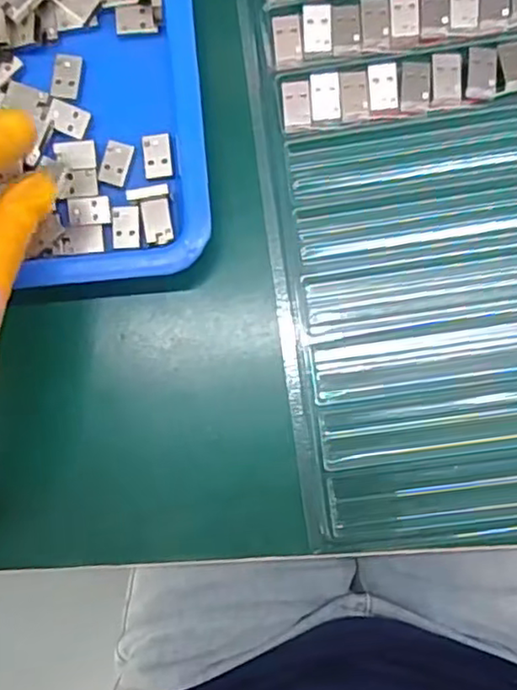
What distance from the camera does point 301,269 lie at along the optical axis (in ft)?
0.949

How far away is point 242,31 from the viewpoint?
0.303 meters

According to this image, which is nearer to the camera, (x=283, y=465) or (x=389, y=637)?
(x=283, y=465)

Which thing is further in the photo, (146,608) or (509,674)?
(146,608)

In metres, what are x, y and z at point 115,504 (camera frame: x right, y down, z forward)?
(-0.067, 0.076, 0.298)

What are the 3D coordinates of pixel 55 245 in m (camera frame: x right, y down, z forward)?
(-0.088, -0.040, 0.290)

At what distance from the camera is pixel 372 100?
29.1cm

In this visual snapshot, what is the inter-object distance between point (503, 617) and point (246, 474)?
0.812 ft

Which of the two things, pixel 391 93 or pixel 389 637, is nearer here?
pixel 391 93

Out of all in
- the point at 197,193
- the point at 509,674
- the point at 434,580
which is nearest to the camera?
the point at 197,193

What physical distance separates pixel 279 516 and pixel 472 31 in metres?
0.219

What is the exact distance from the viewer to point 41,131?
29.4 centimetres

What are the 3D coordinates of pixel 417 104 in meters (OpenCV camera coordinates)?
(0.066, -0.097, 0.291)

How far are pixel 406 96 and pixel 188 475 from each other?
0.617ft

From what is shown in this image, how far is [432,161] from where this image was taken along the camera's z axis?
0.964 feet

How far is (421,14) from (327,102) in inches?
2.05

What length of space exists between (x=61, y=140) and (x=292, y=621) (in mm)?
327

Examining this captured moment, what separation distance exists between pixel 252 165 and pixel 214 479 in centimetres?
14.0

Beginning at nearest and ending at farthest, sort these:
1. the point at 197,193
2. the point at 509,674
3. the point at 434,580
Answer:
the point at 197,193 < the point at 509,674 < the point at 434,580

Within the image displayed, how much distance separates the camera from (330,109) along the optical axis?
29.2 centimetres

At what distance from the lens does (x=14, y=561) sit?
284 millimetres

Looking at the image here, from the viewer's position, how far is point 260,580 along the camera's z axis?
0.444m

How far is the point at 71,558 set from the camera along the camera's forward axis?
29.1 cm
